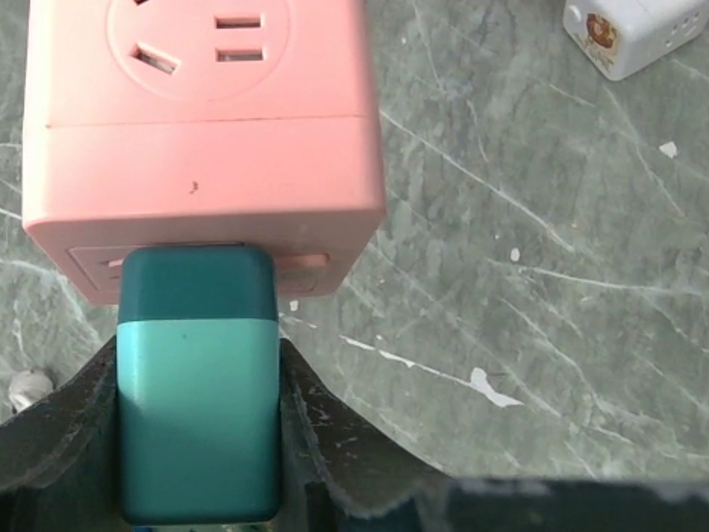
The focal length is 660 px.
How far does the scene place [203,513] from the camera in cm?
9.8

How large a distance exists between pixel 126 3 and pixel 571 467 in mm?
361

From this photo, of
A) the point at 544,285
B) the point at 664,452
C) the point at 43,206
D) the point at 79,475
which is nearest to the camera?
the point at 79,475

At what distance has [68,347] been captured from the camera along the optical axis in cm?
46.6

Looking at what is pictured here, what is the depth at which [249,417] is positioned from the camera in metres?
0.103

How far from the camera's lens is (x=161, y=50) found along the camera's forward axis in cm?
10.4

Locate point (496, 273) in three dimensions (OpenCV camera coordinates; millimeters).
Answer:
(85, 5, 424)

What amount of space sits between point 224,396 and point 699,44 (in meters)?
0.431

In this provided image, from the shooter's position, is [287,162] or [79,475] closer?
[79,475]

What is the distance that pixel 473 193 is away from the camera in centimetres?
44.0

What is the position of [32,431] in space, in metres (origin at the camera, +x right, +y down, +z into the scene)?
(-0.044, 0.023, 0.083)

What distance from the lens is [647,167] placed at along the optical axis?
0.423m

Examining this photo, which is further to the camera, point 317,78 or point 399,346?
point 399,346

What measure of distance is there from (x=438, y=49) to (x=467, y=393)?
0.234 meters

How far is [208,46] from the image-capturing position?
0.346 feet

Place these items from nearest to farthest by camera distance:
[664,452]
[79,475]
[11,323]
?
[79,475]
[664,452]
[11,323]

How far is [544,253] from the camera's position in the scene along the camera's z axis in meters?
0.422

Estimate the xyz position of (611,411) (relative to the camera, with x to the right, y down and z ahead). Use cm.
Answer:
(14.1, 8.2, 39.3)

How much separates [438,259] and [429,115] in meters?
0.101

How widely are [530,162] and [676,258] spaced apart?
0.098 metres

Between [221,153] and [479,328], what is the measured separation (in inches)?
13.18

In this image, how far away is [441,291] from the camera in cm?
42.7
